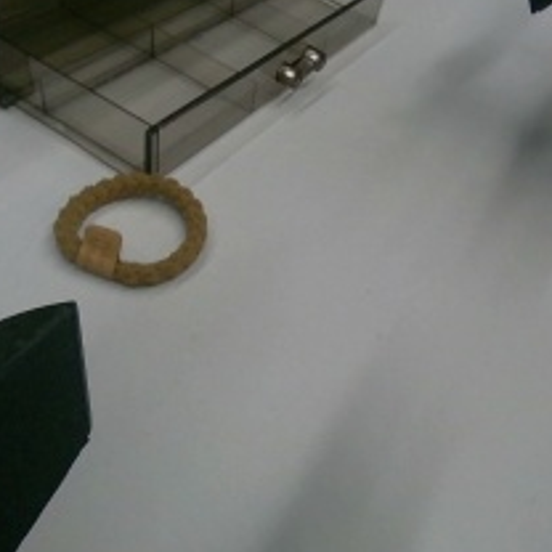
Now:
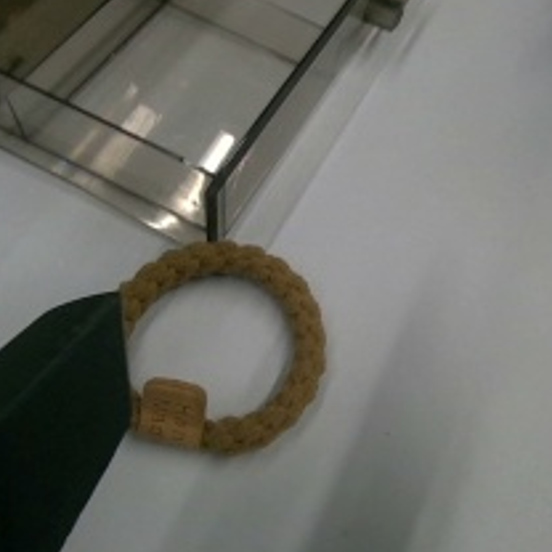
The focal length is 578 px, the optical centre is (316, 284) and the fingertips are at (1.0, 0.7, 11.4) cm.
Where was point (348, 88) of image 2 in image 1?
[262, 119]
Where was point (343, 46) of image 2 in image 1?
[259, 92]
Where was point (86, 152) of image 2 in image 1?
[85, 123]
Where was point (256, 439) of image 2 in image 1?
[151, 281]
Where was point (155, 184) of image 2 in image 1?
[124, 148]
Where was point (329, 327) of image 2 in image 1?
[213, 235]
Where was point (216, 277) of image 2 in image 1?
[146, 195]
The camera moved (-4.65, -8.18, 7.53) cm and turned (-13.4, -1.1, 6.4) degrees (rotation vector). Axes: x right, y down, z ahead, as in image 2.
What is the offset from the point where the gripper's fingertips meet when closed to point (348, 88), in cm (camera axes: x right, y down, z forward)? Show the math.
Match in image 1: (262, 119)
Lens distortion: small
Corrected for the turn = (262, 119) rotated by (13.4, 1.1, -6.4) degrees = (240, -32)
Disparity in y = -32 − 88 = -120 px
Pixels from centre = -32 − 284 = -316 px
Depth = (focal length × move down − pixels from centre × move ahead) / disparity = (578 × (-8.18) − (-316) × 7.53) / (-120) = (-4728.04 − (-2379.48)) / (-120) = -2348.56 / (-120) = 19.6 cm
Right of the camera = (x − centre x) × depth / focal length = (348 − 316) × 19.6 / 578 = 1.1 cm
Down from the camera = (y − centre y) × depth / focal length = (88 − 284) × 19.6 / 578 = -6.6 cm
Offset = (right, down, depth) − fingertips = (1.1, -6.6, 19.6) − (1.0, 0.7, 11.4) = (0.1, -7.3, 8.2) cm
Is that point where the fingertips would close? no
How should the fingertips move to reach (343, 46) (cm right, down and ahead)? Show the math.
Match in image 1: (259, 92)
Lens distortion: small
Corrected for the turn = (259, 92) rotated by (13.4, 1.1, -6.4) degrees = (233, -65)
Disparity in y = -65 − 46 = -111 px
Pixels from centre = -65 − 284 = -349 px
Depth = (focal length × move down − pixels from centre × move ahead) / disparity = (578 × (-8.18) − (-349) × 7.53) / (-111) = (-4728.04 − (-2627.97)) / (-111) = -2100.07 / (-111) = 18.9 cm
Right of the camera = (x − centre x) × depth / focal length = (343 − 316) × 18.9 / 578 = 0.9 cm
Down from the camera = (y − centre y) × depth / focal length = (46 − 284) × 18.9 / 578 = -7.8 cm
Offset = (right, down, depth) − fingertips = (0.9, -7.8, 18.9) − (1.0, 0.7, 11.4) = (-0.1, -8.5, 7.5) cm
Is that point where the fingertips would close? no
